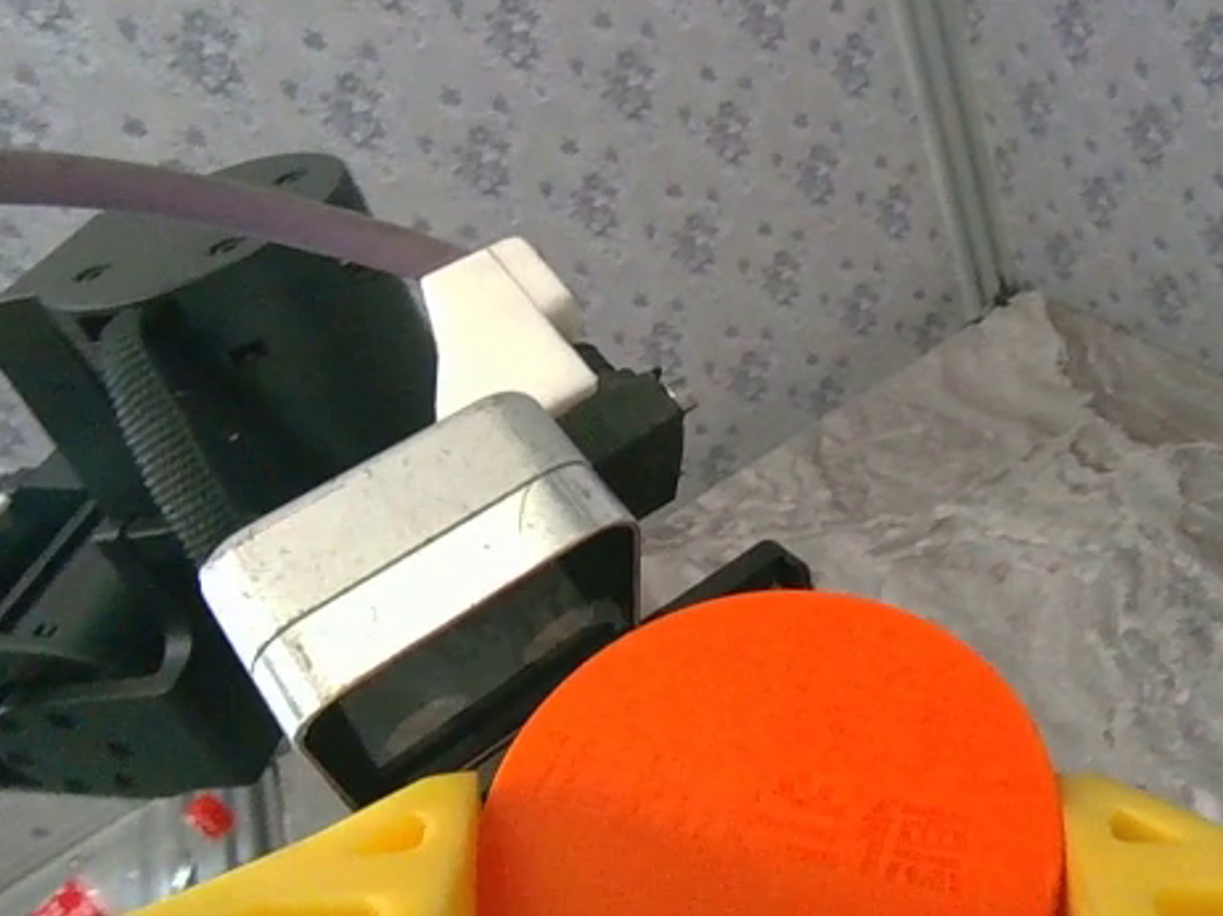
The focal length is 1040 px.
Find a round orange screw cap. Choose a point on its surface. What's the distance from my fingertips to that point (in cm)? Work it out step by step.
Where the fingertips would meet: at (767, 842), depth ≈ 9.3 cm
Round orange screw cap: at (771, 832), depth ≈ 8.2 cm
Forward = object depth - fingertip depth = 8.2 - 9.3 = -1.1 cm
Right of the fingertips ≈ 0.0 cm
Down from the fingertips ≈ -0.5 cm
Distance = √(forward² + right² + down²) = √((-1.1)² + 0.0² + (-0.5)²) = 1.2 cm
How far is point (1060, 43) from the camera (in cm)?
71.1
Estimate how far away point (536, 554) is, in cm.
10.9
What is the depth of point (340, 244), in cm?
14.4
